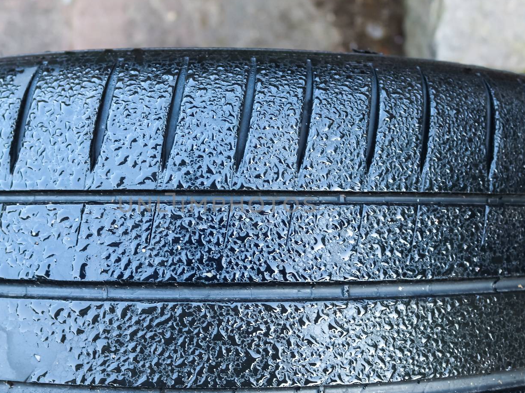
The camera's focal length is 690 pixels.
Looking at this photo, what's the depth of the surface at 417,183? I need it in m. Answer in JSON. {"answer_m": 0.238}
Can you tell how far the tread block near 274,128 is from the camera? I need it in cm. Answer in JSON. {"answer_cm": 23.7}
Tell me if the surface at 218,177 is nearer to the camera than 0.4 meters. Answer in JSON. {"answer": true}
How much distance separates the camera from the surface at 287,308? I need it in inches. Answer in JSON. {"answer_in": 8.9}
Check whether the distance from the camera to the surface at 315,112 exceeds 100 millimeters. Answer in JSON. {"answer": true}
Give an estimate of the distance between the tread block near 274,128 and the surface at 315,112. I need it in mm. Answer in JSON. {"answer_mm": 16}
